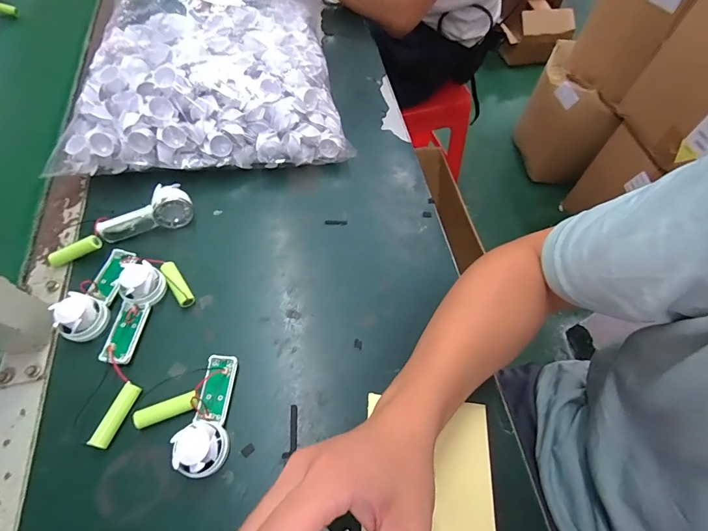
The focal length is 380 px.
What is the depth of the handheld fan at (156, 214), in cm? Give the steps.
Endpoints: (94, 227), (193, 206)
Physical size ≈ 11.0 cm
Apparent size = sqrt((193 - 94)^2 + (227 - 206)^2) = 101 px
Depth = focal length * physical size / apparent size = 380 * 11.0 / 101 = 41.4 cm
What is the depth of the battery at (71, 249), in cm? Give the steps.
Endpoints: (48, 263), (100, 239)
Physical size ≈ 5.9 cm
Apparent size = sqrt((100 - 48)^2 + (263 - 239)^2) = 57 px
Depth = focal length * physical size / apparent size = 380 * 5.9 / 57 = 39.3 cm
